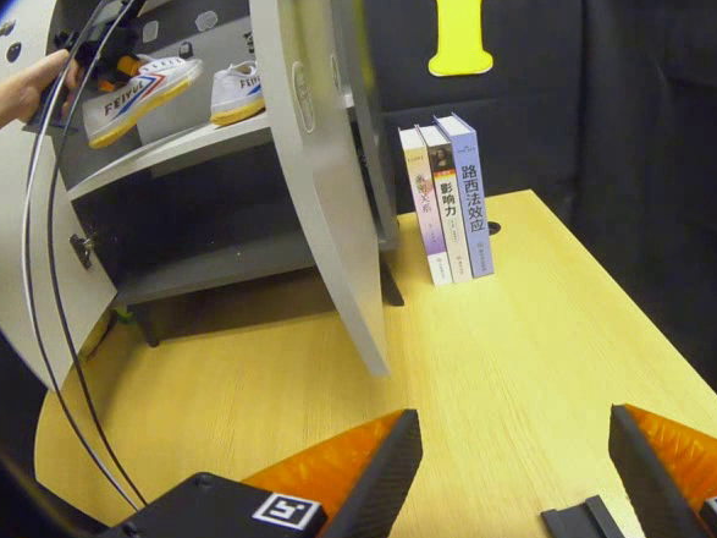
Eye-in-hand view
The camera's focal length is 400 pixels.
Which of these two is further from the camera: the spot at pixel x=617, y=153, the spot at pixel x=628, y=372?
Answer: the spot at pixel x=617, y=153
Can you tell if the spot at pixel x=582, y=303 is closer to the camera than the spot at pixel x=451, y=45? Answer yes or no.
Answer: yes
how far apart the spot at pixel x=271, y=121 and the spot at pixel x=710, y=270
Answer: 89.0 cm
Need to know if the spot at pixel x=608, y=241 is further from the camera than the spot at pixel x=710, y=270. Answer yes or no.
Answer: yes
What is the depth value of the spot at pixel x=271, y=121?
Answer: 19.1 cm
